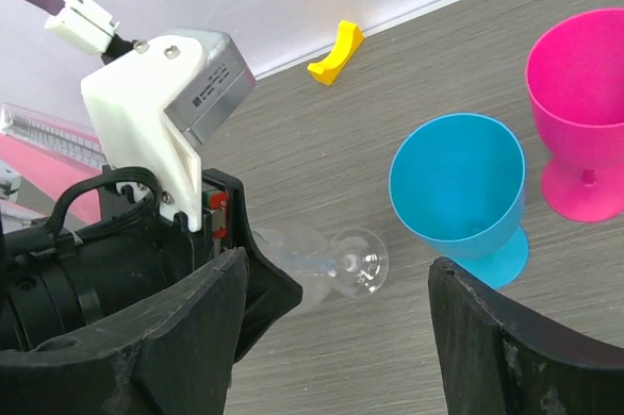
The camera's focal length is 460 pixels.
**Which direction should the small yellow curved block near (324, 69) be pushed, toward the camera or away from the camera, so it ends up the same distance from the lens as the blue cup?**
toward the camera

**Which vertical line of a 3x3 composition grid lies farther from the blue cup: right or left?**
left

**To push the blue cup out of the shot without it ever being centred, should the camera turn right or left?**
left

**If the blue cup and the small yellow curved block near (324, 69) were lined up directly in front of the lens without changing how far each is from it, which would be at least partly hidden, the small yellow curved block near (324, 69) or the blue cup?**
the small yellow curved block

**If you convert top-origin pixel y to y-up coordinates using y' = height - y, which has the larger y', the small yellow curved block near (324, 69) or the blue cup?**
the small yellow curved block

